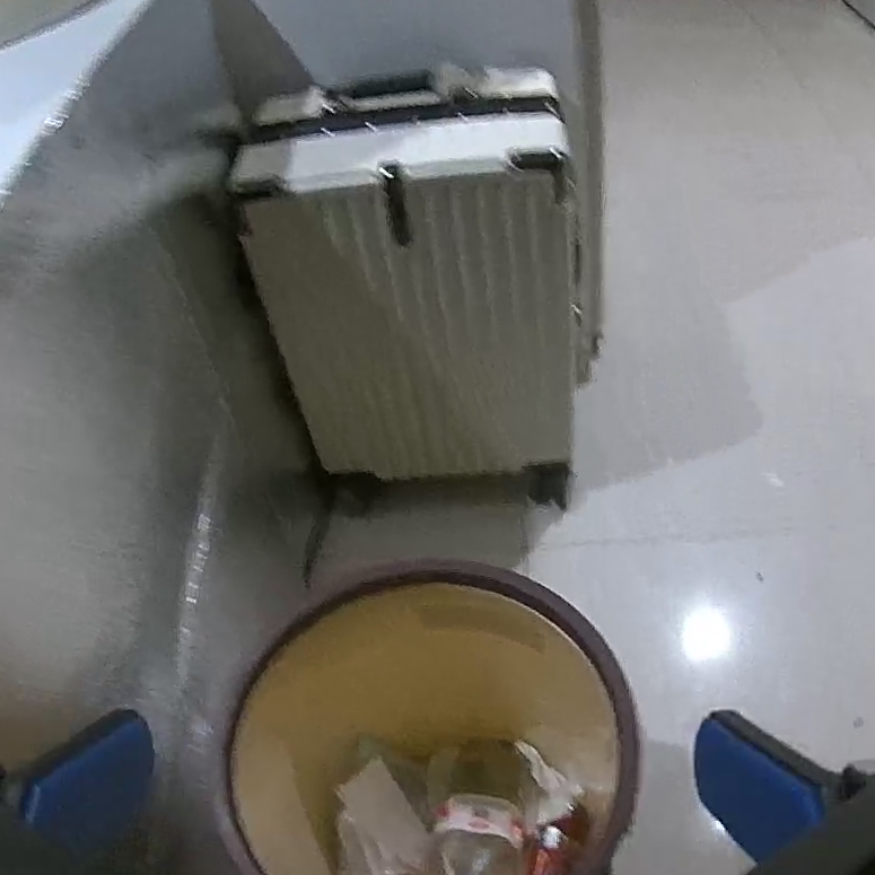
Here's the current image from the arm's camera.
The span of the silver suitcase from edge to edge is 13 inches.
